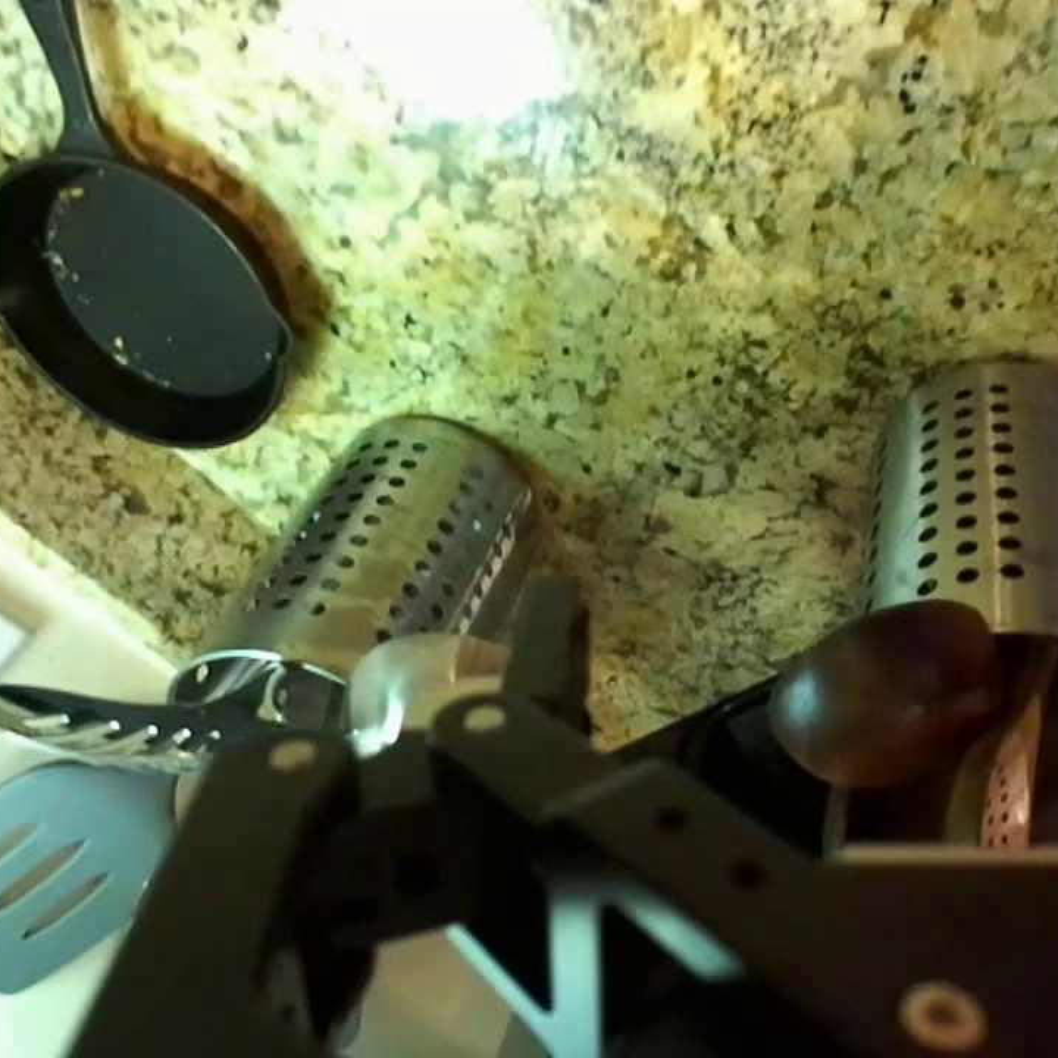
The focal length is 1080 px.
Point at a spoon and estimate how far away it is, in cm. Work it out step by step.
Pixel: (883, 695)
Opposite edges: (784, 748), (994, 643)
Span in pixels = √((994 - 784)² + (748 - 643)²) = 235 px
True span ≈ 7.6 cm
Distance = focal length × true span / span in pixels = 1080 × 7.6 / 235 = 34.9 cm
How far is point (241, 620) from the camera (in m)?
0.476
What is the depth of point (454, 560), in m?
0.522
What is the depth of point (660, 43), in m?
0.434
